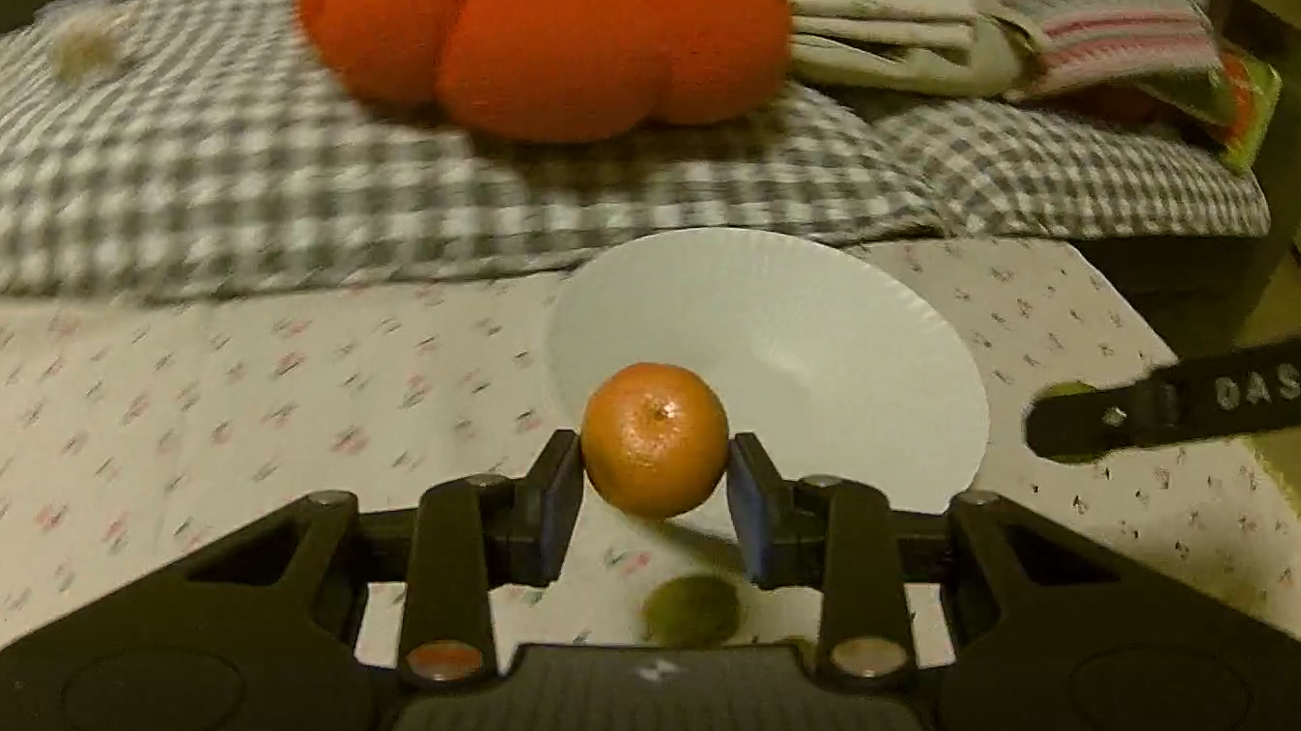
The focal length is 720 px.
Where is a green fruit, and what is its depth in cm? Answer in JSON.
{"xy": [692, 611], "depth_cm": 25.3}
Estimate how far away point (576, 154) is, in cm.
44.8
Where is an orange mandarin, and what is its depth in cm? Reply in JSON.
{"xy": [657, 439], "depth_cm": 14.6}
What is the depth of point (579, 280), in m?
0.361
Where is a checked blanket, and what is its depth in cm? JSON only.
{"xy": [280, 172], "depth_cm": 37.9}
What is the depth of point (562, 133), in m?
0.413
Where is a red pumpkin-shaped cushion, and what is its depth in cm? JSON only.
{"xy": [551, 27], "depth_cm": 38.5}
